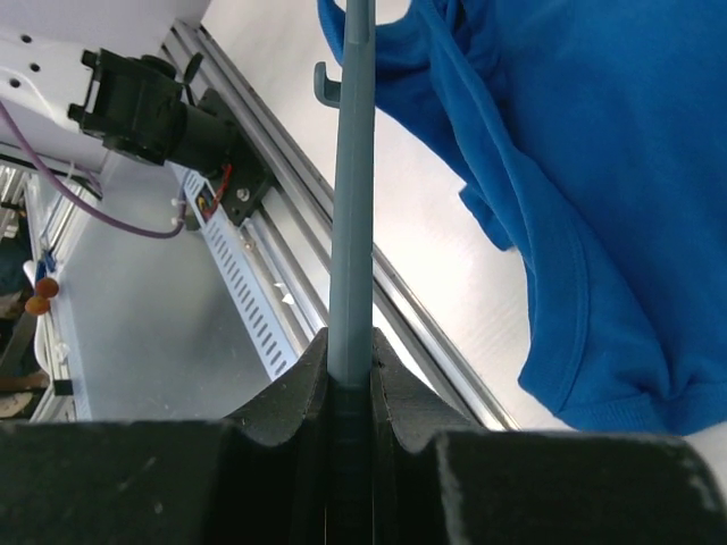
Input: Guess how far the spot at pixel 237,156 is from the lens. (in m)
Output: 0.47 metres.
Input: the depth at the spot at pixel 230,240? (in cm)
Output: 47 centimetres.
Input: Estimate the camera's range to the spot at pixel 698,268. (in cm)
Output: 19 centimetres.
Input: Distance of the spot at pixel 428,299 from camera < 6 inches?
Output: No.
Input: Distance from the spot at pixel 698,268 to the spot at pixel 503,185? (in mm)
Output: 94 millimetres.
